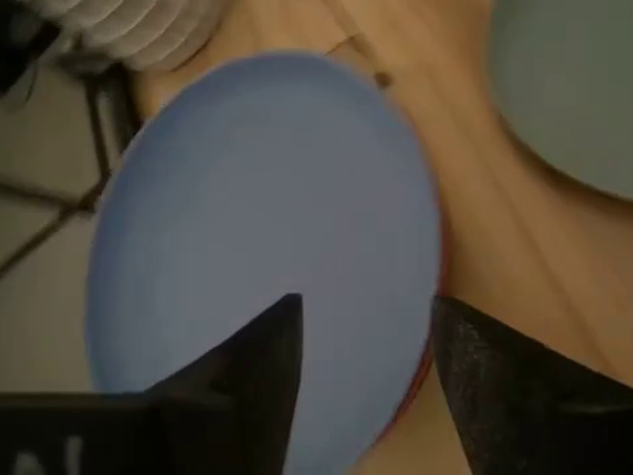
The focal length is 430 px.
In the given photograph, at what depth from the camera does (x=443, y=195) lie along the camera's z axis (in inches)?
8.80

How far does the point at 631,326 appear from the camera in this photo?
17.1 centimetres

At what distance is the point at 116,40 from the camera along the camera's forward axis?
1.090ft

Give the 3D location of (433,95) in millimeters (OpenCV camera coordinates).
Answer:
(66, -80, 238)

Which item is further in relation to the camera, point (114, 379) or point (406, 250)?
point (114, 379)

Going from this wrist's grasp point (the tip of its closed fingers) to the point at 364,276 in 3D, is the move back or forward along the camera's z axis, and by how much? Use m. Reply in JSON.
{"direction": "forward", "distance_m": 0.090}

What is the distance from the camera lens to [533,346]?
74 millimetres

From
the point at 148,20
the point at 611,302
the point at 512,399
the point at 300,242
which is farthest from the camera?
the point at 148,20

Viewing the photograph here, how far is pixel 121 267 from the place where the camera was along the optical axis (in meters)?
0.266

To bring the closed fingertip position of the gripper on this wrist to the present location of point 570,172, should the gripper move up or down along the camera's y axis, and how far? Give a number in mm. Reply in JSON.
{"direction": "up", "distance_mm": 50}

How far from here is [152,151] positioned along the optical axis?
26.4cm

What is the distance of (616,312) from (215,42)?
32.9cm

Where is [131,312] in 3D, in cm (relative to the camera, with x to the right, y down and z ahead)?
(-11.0, 4.5, 25.9)

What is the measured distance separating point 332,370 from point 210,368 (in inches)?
5.38

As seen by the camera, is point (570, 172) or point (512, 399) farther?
point (570, 172)

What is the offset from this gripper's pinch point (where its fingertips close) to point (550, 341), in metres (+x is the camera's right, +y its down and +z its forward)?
(0.089, 0.026, 0.076)

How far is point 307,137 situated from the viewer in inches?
8.69

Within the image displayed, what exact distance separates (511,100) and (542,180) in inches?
1.85

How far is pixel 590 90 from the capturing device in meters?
0.198

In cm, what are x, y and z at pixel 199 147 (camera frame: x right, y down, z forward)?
(-6.9, -5.4, 25.9)

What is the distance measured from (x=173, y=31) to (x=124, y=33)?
3.5 centimetres

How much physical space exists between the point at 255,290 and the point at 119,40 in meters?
0.236

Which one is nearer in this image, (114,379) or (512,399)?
(512,399)

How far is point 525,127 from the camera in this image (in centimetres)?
20.7

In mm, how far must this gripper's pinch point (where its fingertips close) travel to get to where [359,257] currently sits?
94

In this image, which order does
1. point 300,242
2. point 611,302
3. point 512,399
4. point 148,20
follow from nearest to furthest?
point 512,399 → point 611,302 → point 300,242 → point 148,20

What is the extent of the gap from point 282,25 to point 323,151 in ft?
0.484
